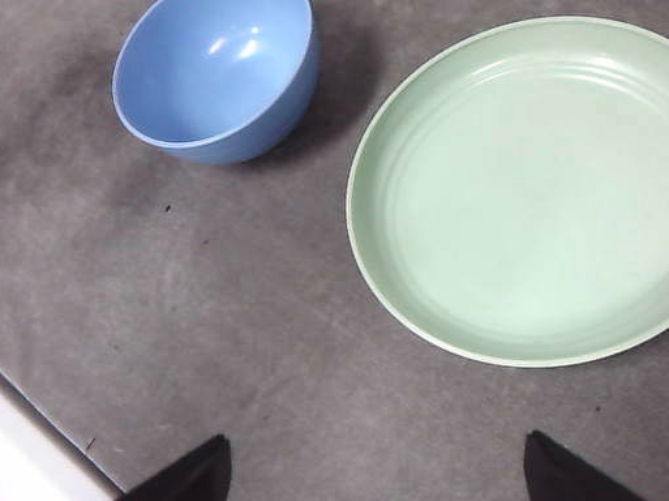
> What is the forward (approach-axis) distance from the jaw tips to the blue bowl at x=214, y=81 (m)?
0.342 meters
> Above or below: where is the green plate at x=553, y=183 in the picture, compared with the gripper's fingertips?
above
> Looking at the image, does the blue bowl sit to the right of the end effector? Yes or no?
no
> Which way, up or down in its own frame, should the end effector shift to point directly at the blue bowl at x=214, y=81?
up
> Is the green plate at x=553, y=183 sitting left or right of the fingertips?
right
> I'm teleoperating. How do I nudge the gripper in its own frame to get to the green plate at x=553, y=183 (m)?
right by 0.096 meters, then up by 0.021 meters, then forward by 0.221 meters
